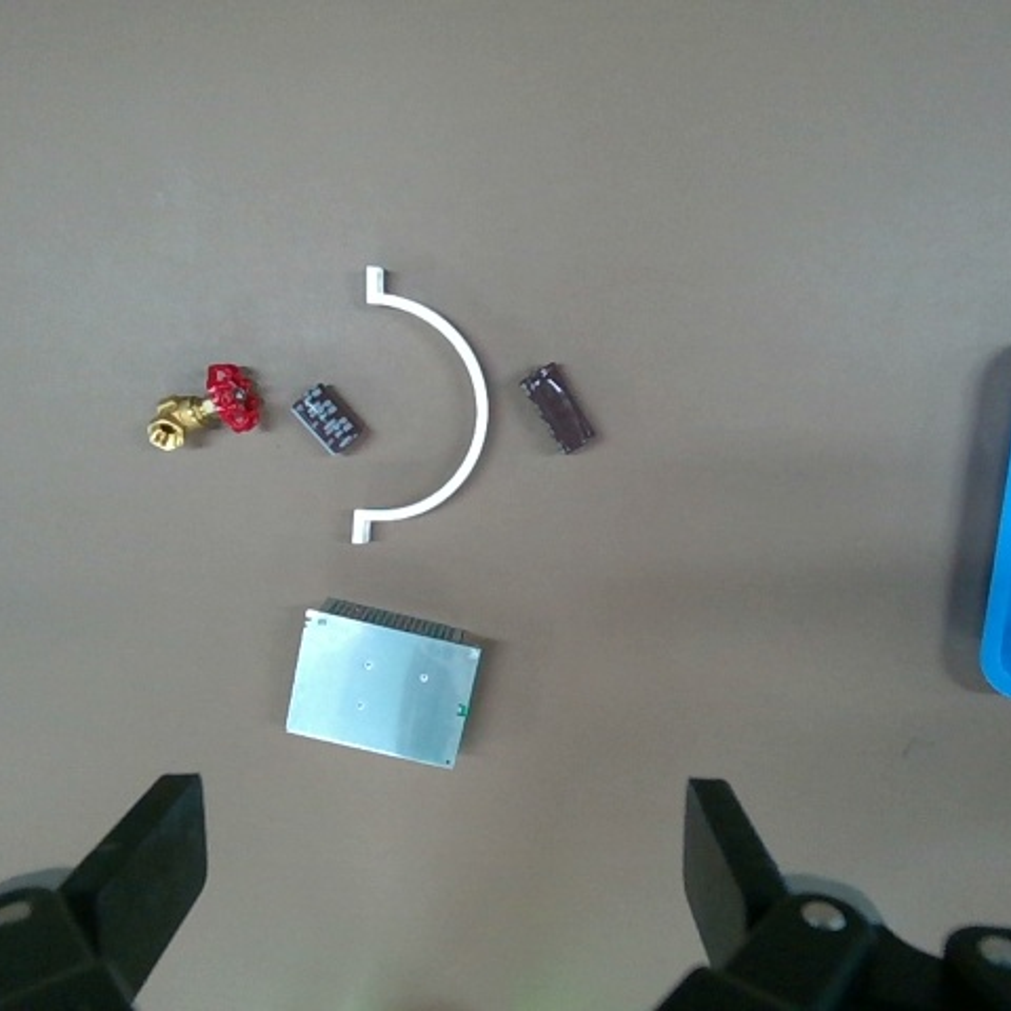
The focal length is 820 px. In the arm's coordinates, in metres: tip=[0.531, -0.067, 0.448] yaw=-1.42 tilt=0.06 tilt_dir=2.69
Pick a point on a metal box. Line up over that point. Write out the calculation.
Metal box: pixel (384, 685)
Spot straight below the gripper: (502, 515)
Error right in the picture ~ -0.088 m
Error up in the picture ~ -0.121 m
Picture right, in the arm's axes = (cos(yaw), sin(yaw)) = (cos(-1.42), sin(-1.42)) = (0.150, -0.989)
Picture up, in the arm's axes = (-sin(yaw), cos(yaw)) = (0.989, 0.150)
Move = error right * picture right + error up * picture up = -0.088 * (0.150, -0.989) + (-0.121) * (0.989, 0.150) = (-0.133, 0.069) m
Target = tip + move = (0.531, -0.067) + (-0.133, 0.069) = (0.398, 0.002) m
Length of the move = sqrt((-0.133)**2 + 0.069**2) = 0.150 m
Lined up before moving (within 0.02 m)? 0.150 >= 0.02, so no
